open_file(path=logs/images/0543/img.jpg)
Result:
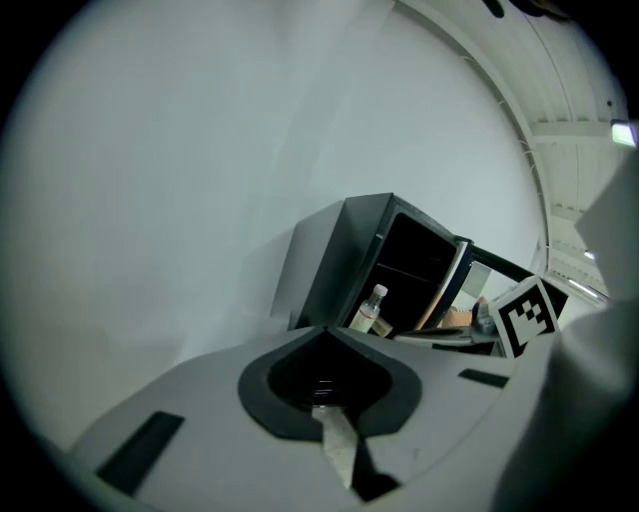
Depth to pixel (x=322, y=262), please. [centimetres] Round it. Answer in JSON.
{"estimate_cm": 73}
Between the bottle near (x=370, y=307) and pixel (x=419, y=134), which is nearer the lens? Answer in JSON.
{"estimate": "bottle near (x=370, y=307)"}
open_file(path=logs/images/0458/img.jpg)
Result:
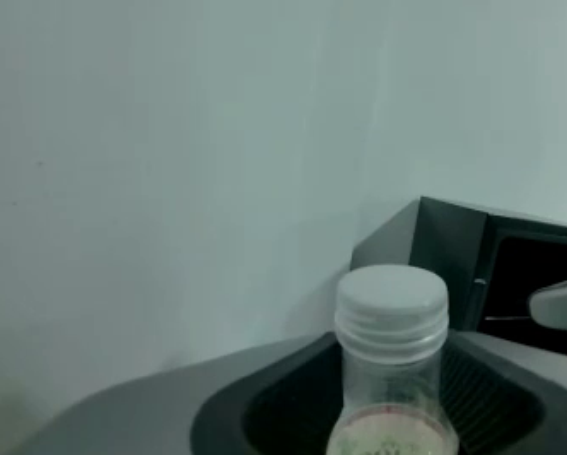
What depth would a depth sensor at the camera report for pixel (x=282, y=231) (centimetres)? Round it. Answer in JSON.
{"estimate_cm": 62}
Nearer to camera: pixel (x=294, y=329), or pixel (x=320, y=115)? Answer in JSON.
{"estimate": "pixel (x=320, y=115)"}
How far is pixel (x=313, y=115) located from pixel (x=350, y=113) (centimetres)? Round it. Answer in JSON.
{"estimate_cm": 9}
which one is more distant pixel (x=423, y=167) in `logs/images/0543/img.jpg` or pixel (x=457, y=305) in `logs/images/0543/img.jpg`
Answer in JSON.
{"estimate": "pixel (x=457, y=305) in `logs/images/0543/img.jpg`"}
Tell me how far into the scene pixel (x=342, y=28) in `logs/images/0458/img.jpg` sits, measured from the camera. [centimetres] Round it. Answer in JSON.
{"estimate_cm": 54}
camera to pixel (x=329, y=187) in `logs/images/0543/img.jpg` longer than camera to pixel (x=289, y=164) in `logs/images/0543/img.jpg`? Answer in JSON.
{"estimate": true}
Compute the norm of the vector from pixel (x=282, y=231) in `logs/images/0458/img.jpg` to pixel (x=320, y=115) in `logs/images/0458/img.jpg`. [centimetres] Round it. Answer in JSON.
{"estimate_cm": 29}
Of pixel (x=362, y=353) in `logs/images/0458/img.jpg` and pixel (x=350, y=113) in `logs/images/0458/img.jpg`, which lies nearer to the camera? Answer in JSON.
{"estimate": "pixel (x=362, y=353) in `logs/images/0458/img.jpg`"}
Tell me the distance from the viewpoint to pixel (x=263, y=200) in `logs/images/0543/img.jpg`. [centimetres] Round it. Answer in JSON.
{"estimate_cm": 54}
